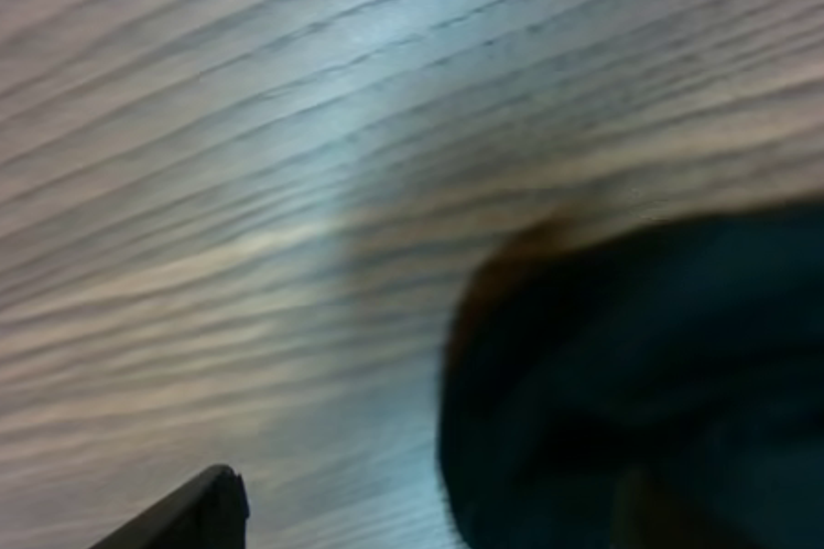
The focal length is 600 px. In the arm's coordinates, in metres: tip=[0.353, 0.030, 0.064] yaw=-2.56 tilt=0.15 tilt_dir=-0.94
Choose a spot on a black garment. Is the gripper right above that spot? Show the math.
Black garment: at (766, 355)
Spot straight below the gripper: (431, 331)
Gap right in the picture ≈ 0.093 m
Gap up in the picture ≈ -0.005 m
Picture right, in the arm's axes = (cos(yaw), sin(yaw)) = (cos(-2.56), sin(-2.56)) = (-0.836, -0.549)
Picture up, in the arm's axes = (-sin(yaw), cos(yaw)) = (0.549, -0.836)
Move = gap right × picture right + gap up × picture up = 0.093 × (-0.836, -0.549) + (-0.005) × (0.549, -0.836) = (-0.080, -0.047) m
Goal = tip + move = (0.353, 0.030) + (-0.080, -0.047) = (0.273, -0.017) m
Distance to move = √((-0.080)² + (-0.047)²) = 0.093 m
Lined up (within 0.02 m)? 0.093 ≥ 0.02, so no
